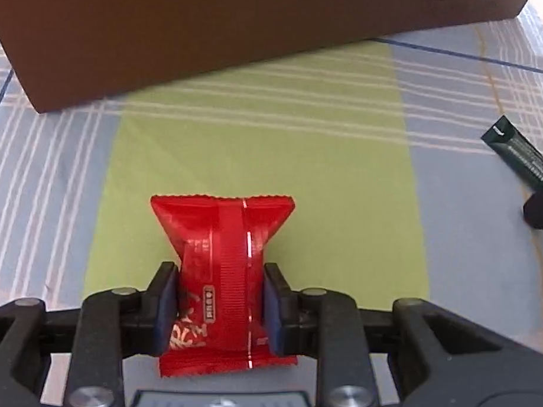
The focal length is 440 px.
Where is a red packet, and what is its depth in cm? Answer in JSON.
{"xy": [218, 238], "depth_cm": 13.6}
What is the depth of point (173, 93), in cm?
22.2
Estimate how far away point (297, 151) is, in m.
0.208
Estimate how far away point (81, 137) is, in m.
0.208
